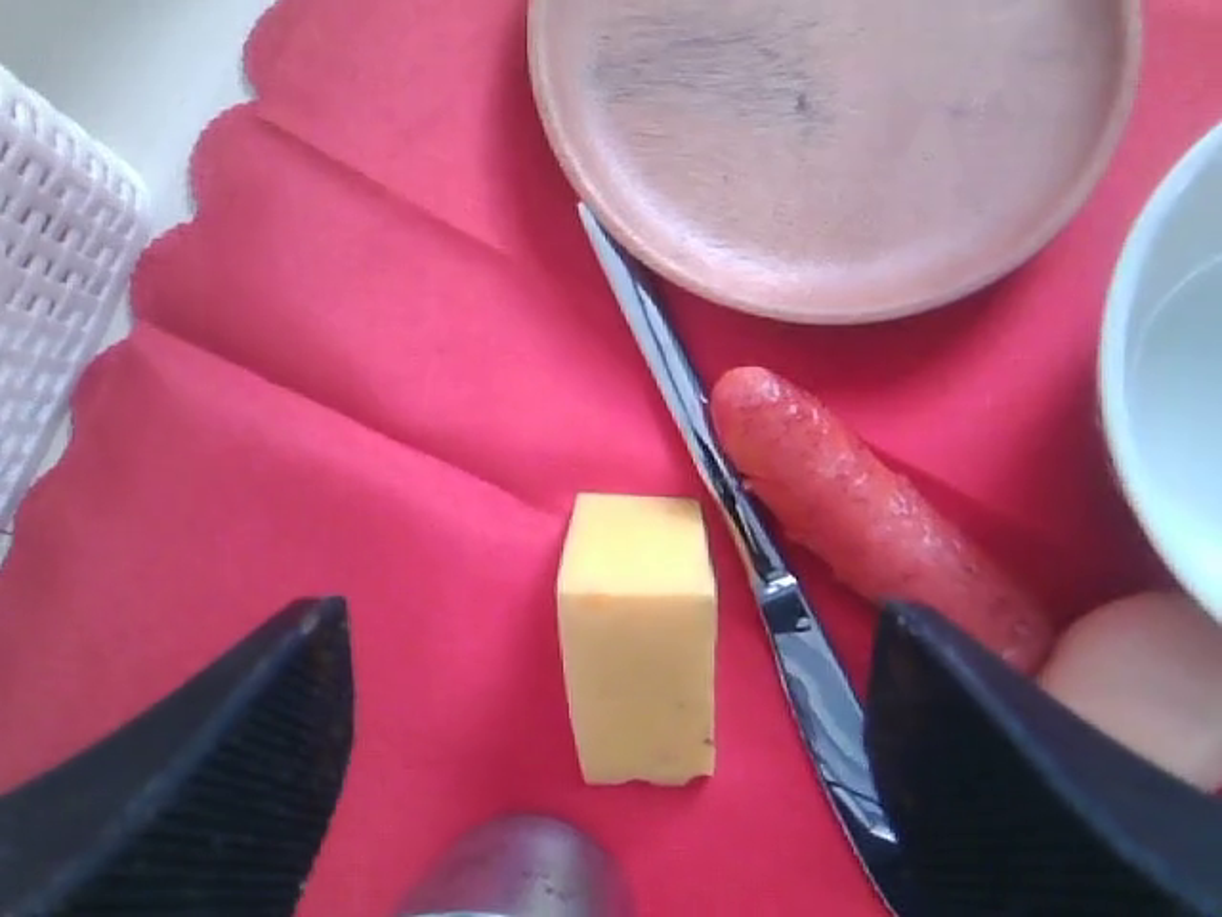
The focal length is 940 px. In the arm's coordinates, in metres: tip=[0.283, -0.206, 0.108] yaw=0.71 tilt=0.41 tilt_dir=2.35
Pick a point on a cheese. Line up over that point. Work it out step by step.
Cheese: at (634, 587)
Going straight down, the gripper lands at: (627, 585)
Error right in the picture ≈ 0.001 m
Error up in the picture ≈ -0.001 m
Picture right, in the arm's axes = (cos(yaw), sin(yaw)) = (cos(0.71), sin(0.71)) = (0.758, 0.652)
Picture up, in the arm's axes = (-sin(yaw), cos(yaw)) = (-0.652, 0.758)
Move = error right × picture right + error up × picture up = 0.001 × (0.758, 0.652) + (-0.001) × (-0.652, 0.758) = (0.001, 0.000) m
New position = tip + move = (0.283, -0.206) + (0.001, 0.000) = (0.284, -0.206) m
Length of the move = √(0.001² + 0.000²) = 0.001 m
Lined up already (within 0.02 m)? 0.001 < 0.02, so yes
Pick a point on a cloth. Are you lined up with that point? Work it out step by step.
Cloth: at (375, 377)
Going straight down, the gripper lands at: (627, 585)
Error right in the picture ≈ -0.067 m
Error up in the picture ≈ 0.048 m
Picture right, in the arm's axes = (cos(yaw), sin(yaw)) = (cos(0.71), sin(0.71)) = (0.758, 0.652)
Picture up, in the arm's axes = (-sin(yaw), cos(yaw)) = (-0.652, 0.758)
Move = error right × picture right + error up × picture up = -0.067 × (0.758, 0.652) + 0.048 × (-0.652, 0.758) = (-0.082, -0.007) m
New position = tip + move = (0.283, -0.206) + (-0.082, -0.007) = (0.201, -0.213) m
Length of the move = √((-0.082)² + (-0.007)²) = 0.082 m
Lined up (within 0.02 m)? 0.082 ≥ 0.02, so no
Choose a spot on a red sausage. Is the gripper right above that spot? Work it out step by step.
Red sausage: at (842, 505)
Going straight down, the gripper lands at: (627, 585)
Error right in the picture ≈ 0.049 m
Error up in the picture ≈ 0.016 m
Picture right, in the arm's axes = (cos(yaw), sin(yaw)) = (cos(0.71), sin(0.71)) = (0.758, 0.652)
Picture up, in the arm's axes = (-sin(yaw), cos(yaw)) = (-0.652, 0.758)
Move = error right × picture right + error up × picture up = 0.049 × (0.758, 0.652) + 0.016 × (-0.652, 0.758) = (0.027, 0.044) m
New position = tip + move = (0.283, -0.206) + (0.027, 0.044) = (0.310, -0.162) m
Length of the move = √(0.027² + 0.044²) = 0.052 m
Lined up (within 0.02 m)? 0.052 ≥ 0.02, so no
